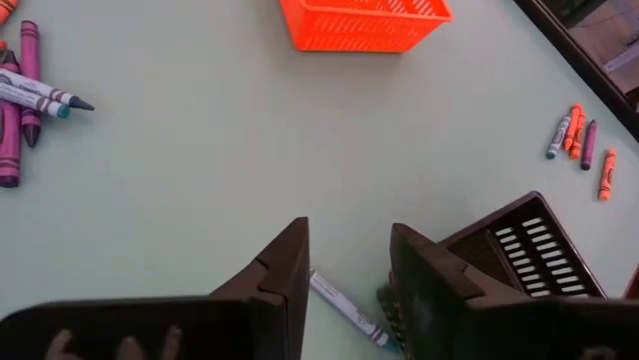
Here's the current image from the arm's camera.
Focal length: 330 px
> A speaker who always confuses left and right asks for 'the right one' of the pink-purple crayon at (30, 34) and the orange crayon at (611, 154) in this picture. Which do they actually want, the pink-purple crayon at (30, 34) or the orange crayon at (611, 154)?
the pink-purple crayon
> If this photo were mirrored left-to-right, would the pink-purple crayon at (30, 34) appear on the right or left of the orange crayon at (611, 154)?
right
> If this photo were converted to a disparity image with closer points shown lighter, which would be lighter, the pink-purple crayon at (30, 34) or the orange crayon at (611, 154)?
the pink-purple crayon
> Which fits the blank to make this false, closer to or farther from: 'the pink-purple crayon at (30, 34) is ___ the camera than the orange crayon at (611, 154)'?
farther from
